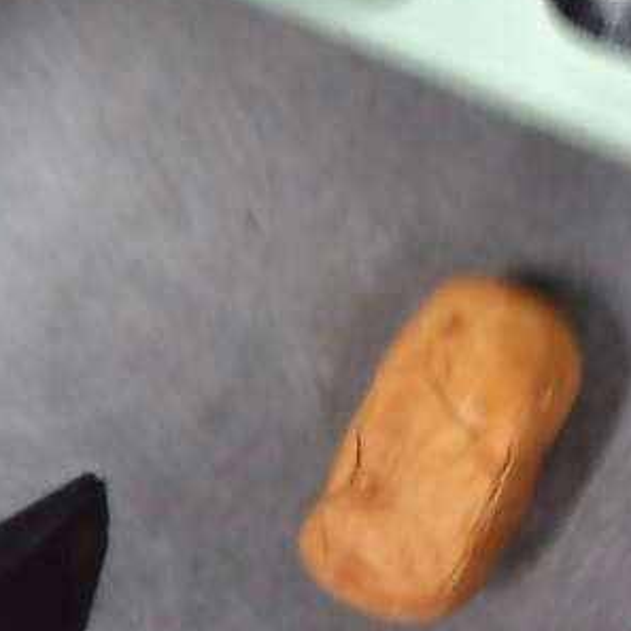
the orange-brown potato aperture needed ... 0.049 m.
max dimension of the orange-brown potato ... 0.089 m.
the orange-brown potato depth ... 0.229 m.
